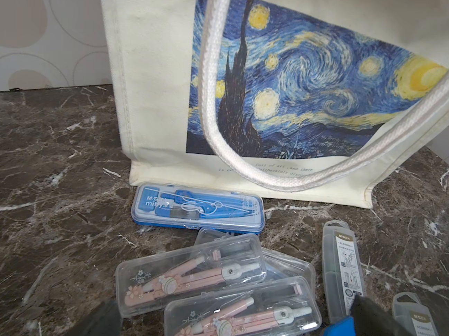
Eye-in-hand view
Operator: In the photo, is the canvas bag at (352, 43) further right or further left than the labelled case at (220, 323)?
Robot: right
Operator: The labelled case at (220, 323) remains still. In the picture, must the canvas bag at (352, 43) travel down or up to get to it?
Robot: down
